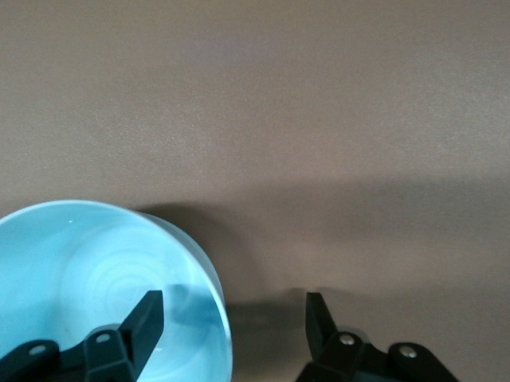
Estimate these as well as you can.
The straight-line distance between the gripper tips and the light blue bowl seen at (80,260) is 8.3cm.
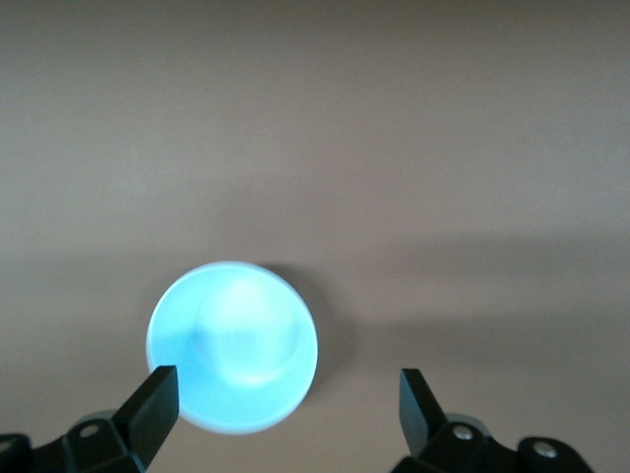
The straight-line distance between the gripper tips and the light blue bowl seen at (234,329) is 14.8cm.
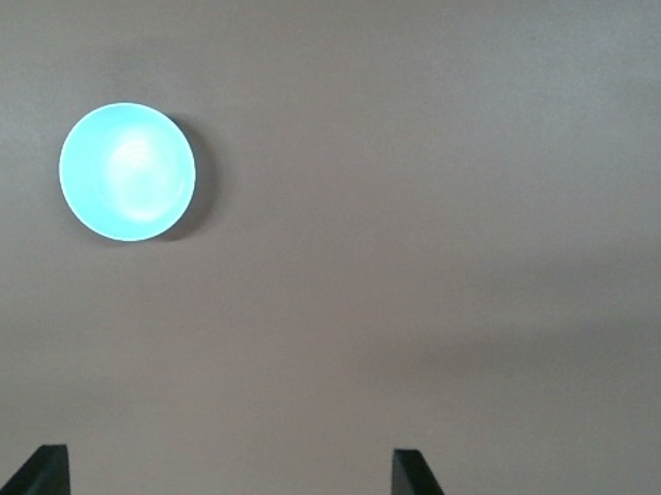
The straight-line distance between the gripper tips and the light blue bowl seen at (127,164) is 40.1cm.
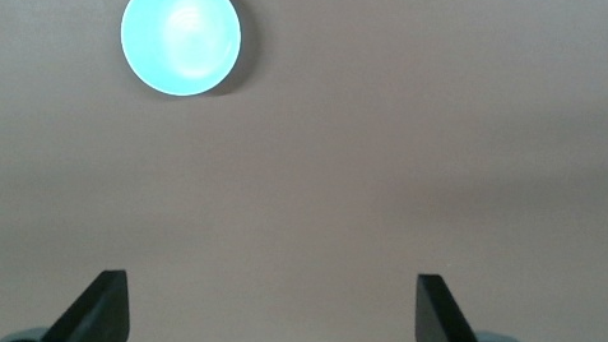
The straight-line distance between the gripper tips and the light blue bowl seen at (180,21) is 40.7cm.
